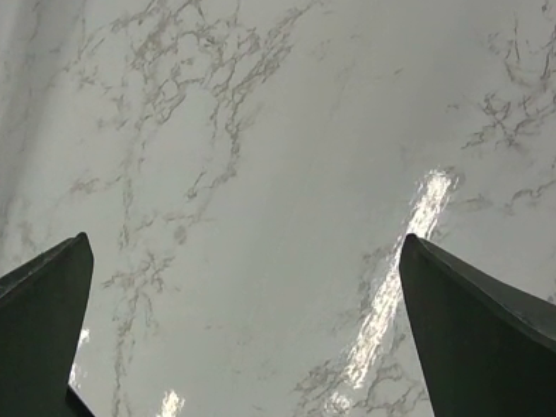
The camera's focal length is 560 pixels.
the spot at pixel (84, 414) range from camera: 44.5 centimetres
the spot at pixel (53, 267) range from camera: 12.2 centimetres
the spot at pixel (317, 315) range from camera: 32.8 centimetres
